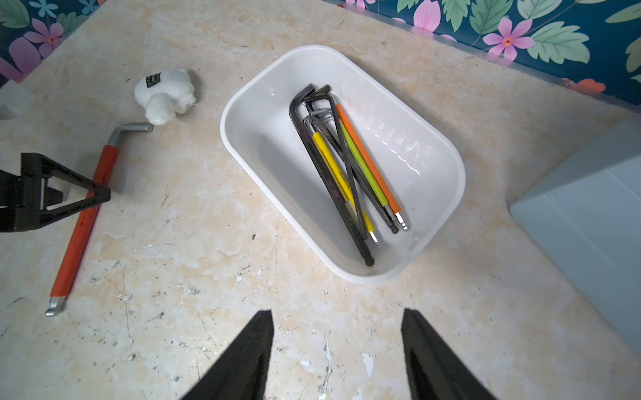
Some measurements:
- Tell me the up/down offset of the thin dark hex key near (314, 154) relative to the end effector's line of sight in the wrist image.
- 0.5 centimeters up.
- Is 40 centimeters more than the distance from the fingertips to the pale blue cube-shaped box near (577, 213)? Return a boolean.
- True
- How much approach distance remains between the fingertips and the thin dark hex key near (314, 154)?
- 21.3 centimeters.
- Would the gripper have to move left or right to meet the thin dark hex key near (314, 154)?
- Left.
